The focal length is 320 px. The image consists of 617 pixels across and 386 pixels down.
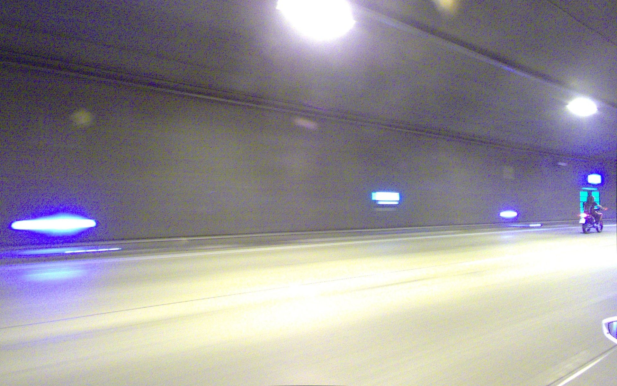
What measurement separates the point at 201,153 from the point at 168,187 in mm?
1360

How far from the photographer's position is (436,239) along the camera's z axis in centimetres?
1072

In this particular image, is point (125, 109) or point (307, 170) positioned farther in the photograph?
point (307, 170)

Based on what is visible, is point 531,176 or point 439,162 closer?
point 439,162

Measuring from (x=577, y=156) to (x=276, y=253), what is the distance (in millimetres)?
24143

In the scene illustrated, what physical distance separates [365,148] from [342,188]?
1.96 m

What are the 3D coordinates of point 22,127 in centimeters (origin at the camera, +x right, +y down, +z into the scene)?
(-677, -153, 743)

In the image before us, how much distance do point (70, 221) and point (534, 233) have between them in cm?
1627

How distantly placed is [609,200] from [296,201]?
27.5 m

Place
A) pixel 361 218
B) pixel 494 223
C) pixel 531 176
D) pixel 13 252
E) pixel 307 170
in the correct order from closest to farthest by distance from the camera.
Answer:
pixel 13 252
pixel 307 170
pixel 361 218
pixel 494 223
pixel 531 176

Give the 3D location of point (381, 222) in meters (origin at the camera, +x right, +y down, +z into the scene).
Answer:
(2.94, 1.07, 13.10)

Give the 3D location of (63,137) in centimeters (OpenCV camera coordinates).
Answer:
(-610, -138, 780)

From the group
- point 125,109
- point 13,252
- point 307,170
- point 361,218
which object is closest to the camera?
point 13,252

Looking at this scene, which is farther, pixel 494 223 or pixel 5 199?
pixel 494 223

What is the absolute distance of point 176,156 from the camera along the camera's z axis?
30.0 feet

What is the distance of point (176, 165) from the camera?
915 centimetres

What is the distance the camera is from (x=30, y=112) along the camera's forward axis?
7541 mm

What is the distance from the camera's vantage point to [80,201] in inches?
314

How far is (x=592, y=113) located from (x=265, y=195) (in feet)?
45.2

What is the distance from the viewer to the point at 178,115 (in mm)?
9226

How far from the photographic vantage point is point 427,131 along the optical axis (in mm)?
14760

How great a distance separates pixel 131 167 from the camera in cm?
854

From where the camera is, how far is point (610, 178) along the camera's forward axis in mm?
24877
